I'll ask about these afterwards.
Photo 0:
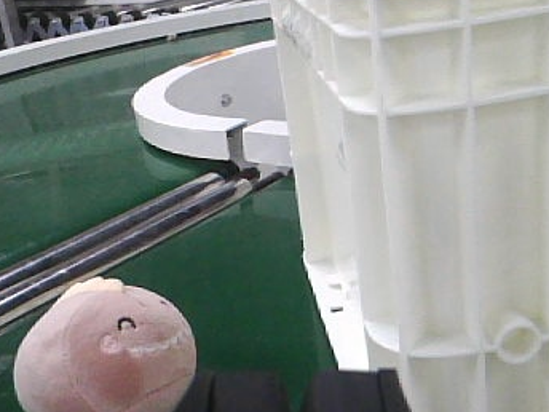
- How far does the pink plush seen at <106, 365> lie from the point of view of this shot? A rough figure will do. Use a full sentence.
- By my estimate, the pink plush seen at <106, 365> is 356 millimetres from the camera.
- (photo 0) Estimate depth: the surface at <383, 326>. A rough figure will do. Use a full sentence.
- From the lens, the surface at <383, 326> is about 298 millimetres away.
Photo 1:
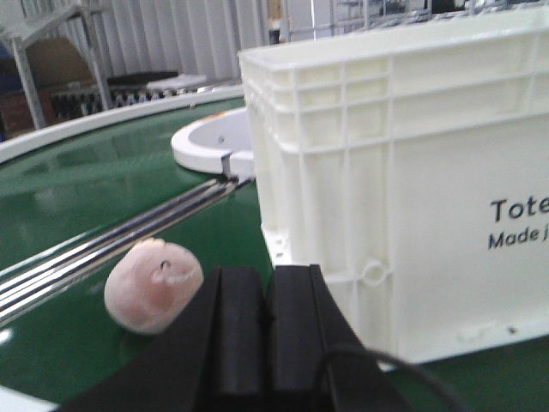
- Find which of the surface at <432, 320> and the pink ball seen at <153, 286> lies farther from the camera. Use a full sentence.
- Of the two, the surface at <432, 320> and the pink ball seen at <153, 286>, the farther is the pink ball seen at <153, 286>.
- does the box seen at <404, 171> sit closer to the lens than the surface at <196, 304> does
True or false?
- False.
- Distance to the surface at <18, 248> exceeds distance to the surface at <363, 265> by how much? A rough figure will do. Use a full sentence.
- Relative to the camera, the surface at <18, 248> is deeper than the surface at <363, 265> by 318 millimetres.
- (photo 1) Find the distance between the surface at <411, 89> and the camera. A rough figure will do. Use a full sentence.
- Looking through the camera, the surface at <411, 89> is about 250 millimetres away.
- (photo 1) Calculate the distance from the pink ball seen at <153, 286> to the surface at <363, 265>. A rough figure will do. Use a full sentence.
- A string stretched from the pink ball seen at <153, 286> to the surface at <363, 265> would measure 178 millimetres.
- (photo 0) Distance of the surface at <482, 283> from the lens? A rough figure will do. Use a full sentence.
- Along the camera's viewing axis, the surface at <482, 283> is 279 millimetres out.
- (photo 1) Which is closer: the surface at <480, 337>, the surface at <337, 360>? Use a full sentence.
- Looking at the surface at <480, 337> and the surface at <337, 360>, what sits nearer the lens is the surface at <337, 360>.
